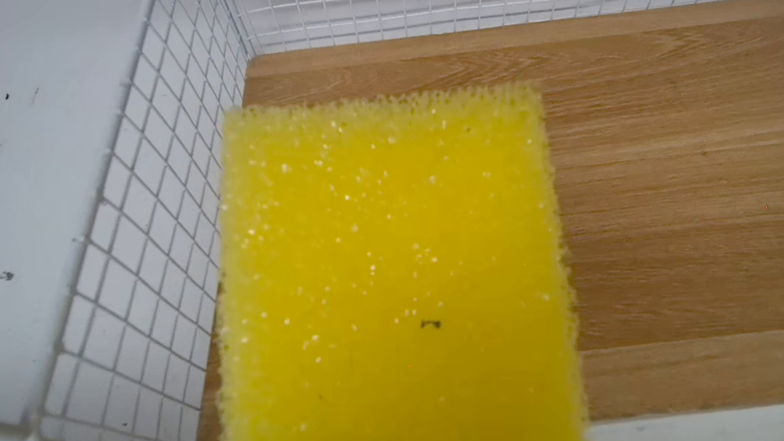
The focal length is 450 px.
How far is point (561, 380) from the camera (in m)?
0.084
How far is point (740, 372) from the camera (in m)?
0.152
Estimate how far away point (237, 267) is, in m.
0.085
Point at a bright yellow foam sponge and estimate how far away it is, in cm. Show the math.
Location: (405, 404)
Edges: (222, 397), (579, 375)
Size in pixels = √((579 − 222)² + (397 − 375)²) = 358 px
Physical size ≈ 6.6 cm
Distance from the camera = focal length × physical size / size in pixels = 450 × 6.6 / 358 = 8.3 cm
